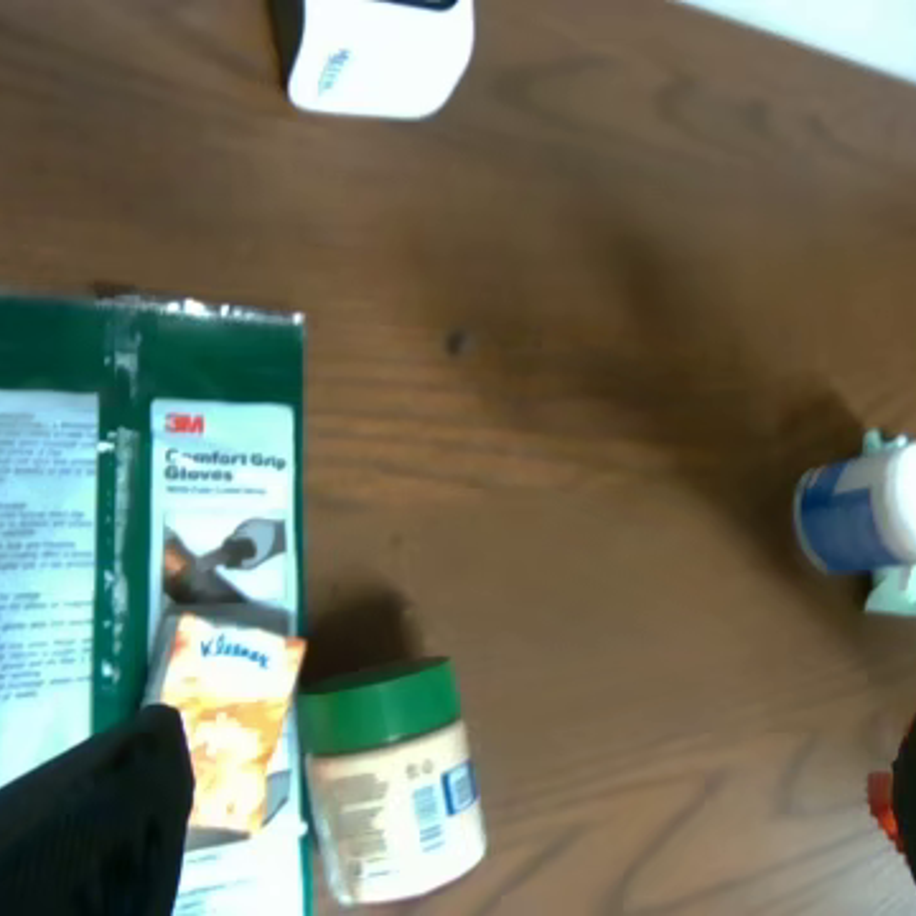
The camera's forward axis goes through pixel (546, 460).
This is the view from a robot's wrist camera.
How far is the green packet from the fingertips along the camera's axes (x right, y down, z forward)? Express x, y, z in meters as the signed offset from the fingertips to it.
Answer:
(-0.171, -0.013, 0.232)
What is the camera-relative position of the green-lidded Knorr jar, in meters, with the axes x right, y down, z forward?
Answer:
(-0.065, 0.099, 0.322)
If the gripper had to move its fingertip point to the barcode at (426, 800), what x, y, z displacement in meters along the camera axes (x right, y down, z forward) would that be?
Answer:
(-0.046, 0.098, 0.224)
